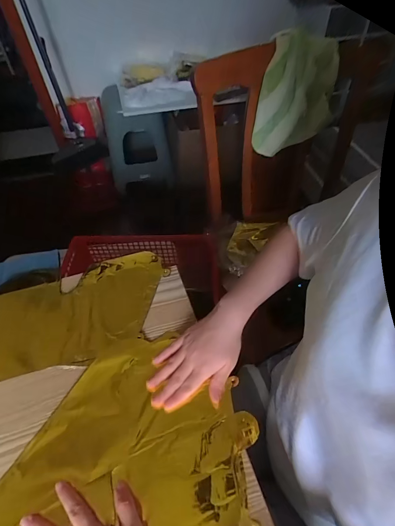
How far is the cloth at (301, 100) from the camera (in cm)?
82.1
